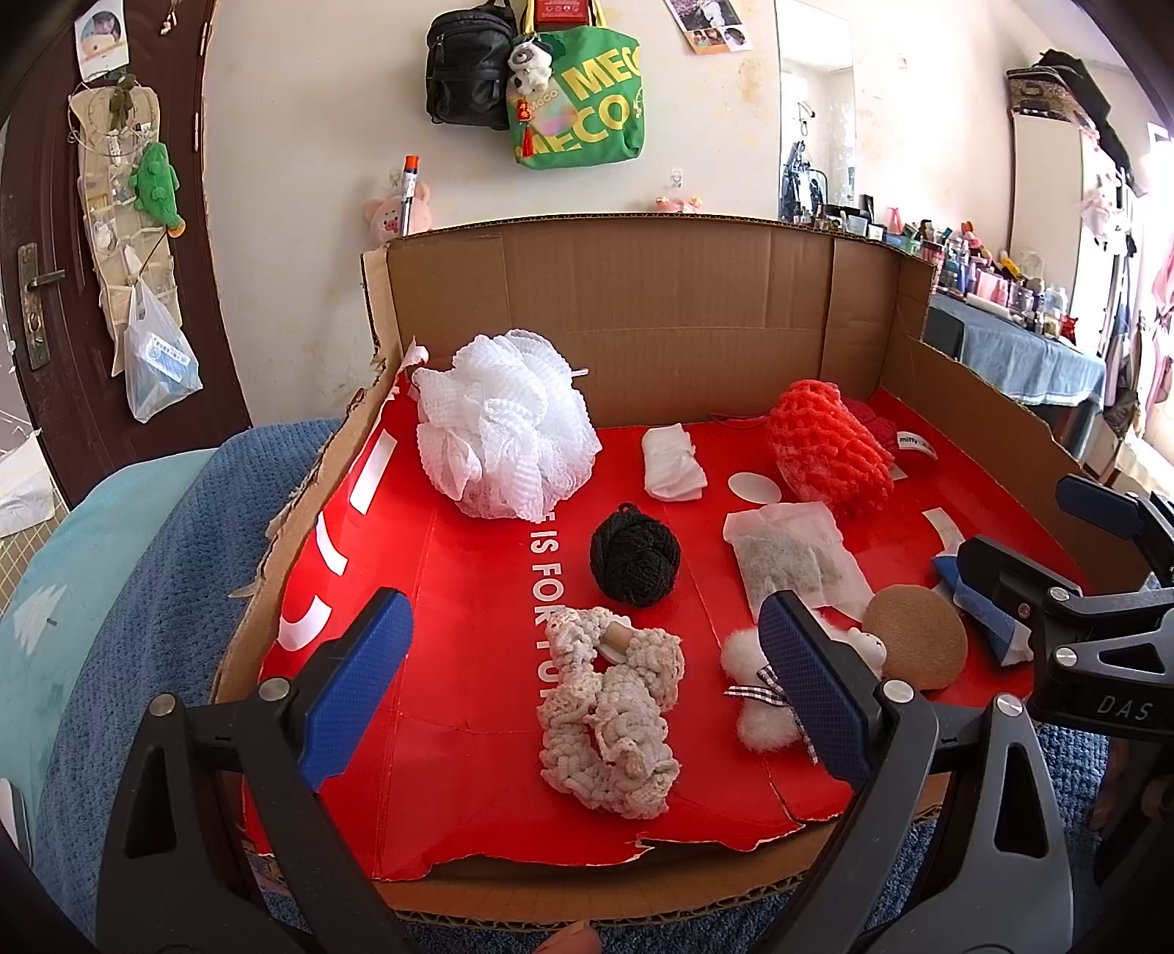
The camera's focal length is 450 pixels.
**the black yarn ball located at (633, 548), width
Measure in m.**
The black yarn ball located at (633, 548) is approximately 0.036 m in width.

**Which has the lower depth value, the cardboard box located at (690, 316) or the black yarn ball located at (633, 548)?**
When the cardboard box located at (690, 316) and the black yarn ball located at (633, 548) are compared by distance to the camera, the closer is the black yarn ball.

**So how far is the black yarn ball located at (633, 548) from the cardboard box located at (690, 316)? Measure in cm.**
The segment joining the black yarn ball located at (633, 548) and the cardboard box located at (690, 316) has a length of 16.3 cm.

